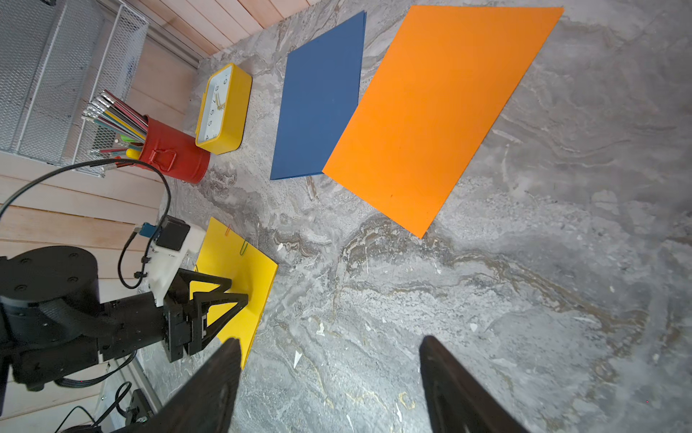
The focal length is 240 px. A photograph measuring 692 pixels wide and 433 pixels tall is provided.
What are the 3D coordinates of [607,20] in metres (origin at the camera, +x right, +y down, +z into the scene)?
(0.211, -0.137, 0.185)

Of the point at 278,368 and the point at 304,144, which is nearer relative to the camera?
the point at 278,368

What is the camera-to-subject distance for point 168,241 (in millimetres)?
264

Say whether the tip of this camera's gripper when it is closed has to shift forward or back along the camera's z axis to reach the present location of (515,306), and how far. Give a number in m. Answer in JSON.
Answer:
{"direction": "forward", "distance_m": 0.090}

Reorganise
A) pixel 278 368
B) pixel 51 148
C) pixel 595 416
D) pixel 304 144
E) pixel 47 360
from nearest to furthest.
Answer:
pixel 595 416 < pixel 47 360 < pixel 278 368 < pixel 304 144 < pixel 51 148

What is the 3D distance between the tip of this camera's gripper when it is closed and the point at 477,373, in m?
0.164

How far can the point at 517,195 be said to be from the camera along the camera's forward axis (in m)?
0.197

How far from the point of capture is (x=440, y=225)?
0.227 meters

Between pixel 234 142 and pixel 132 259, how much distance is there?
0.446 meters

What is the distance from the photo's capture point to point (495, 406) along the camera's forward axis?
0.062 metres

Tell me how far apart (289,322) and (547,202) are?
0.290 metres

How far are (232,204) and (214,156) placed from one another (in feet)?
0.451

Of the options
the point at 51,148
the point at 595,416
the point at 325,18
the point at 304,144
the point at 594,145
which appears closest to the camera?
the point at 595,416

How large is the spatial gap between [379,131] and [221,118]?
30.4 cm

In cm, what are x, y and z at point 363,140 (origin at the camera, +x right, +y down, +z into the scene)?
(3.8, -8.4, 29.6)

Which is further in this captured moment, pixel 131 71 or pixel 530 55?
pixel 131 71

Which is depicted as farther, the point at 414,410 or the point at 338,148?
the point at 338,148

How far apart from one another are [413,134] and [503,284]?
0.510 feet

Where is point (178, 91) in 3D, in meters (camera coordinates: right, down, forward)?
(-0.409, -0.303, 0.644)

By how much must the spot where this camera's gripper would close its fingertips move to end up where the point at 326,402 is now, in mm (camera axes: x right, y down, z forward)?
(-7, 141, 167)

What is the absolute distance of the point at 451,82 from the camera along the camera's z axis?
0.808 ft

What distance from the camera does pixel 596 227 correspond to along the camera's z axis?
0.552ft

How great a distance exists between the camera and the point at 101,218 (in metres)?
0.571

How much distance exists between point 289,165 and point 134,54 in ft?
1.512

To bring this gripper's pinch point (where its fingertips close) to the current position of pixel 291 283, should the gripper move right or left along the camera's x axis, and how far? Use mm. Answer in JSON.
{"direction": "left", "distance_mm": 56}

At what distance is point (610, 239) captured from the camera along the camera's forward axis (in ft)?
0.535

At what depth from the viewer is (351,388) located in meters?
0.249
